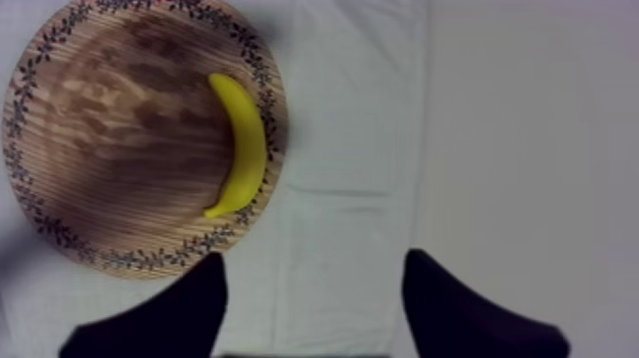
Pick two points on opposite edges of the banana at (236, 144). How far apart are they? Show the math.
Real span: about 12.7 cm
Endpoints: (234, 210), (238, 84)
Apparent span = sqrt((238 - 234)^2 + (210 - 84)^2) = 126 px
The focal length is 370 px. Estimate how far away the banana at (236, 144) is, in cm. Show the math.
Distance = focal length * real span / apparent span = 370 * 12.7 / 126 = 37.3 cm
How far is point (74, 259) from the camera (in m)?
0.30
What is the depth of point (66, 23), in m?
0.27
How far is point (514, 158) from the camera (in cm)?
41.3
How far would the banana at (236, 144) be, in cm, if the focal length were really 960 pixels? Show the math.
Distance = focal length * real span / apparent span = 960 * 12.7 / 126 = 96.8 cm
